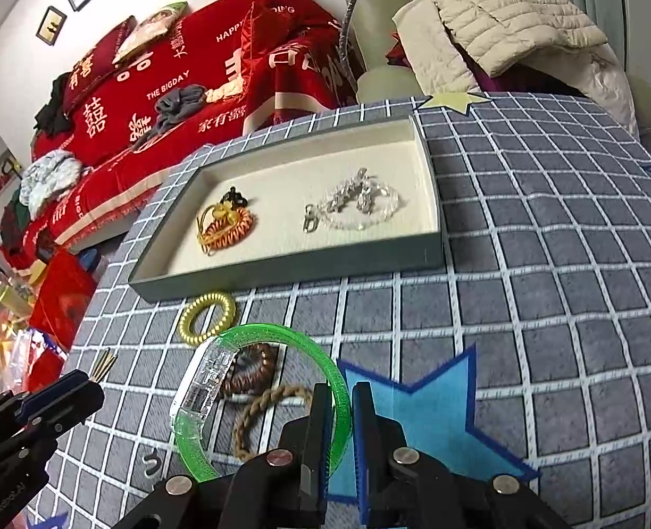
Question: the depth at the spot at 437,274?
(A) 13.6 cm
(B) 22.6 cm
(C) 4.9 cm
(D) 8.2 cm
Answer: (B) 22.6 cm

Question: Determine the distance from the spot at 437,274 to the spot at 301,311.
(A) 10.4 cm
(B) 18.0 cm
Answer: (A) 10.4 cm

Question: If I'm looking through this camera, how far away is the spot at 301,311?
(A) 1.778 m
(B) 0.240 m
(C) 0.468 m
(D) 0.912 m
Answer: (B) 0.240 m

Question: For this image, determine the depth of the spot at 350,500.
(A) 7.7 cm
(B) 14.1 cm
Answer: (B) 14.1 cm

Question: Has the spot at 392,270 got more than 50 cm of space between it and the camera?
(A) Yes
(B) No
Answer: (B) No

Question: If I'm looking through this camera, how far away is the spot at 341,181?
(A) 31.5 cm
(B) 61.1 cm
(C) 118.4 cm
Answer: (A) 31.5 cm

